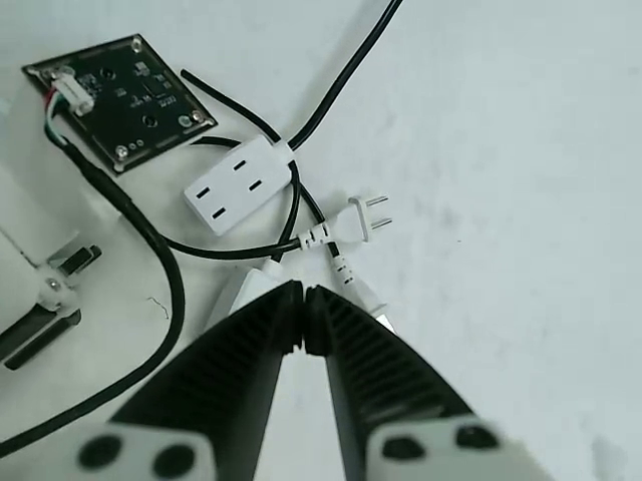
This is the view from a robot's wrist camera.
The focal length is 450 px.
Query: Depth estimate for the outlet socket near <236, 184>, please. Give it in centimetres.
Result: 21.2 centimetres.
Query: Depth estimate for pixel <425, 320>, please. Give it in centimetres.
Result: 24.0 centimetres.
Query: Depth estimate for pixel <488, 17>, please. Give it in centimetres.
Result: 26.1 centimetres.
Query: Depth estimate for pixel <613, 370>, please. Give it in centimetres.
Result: 25.1 centimetres.
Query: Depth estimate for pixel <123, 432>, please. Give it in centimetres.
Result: 7.6 centimetres.
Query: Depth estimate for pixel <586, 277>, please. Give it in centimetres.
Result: 25.4 centimetres.
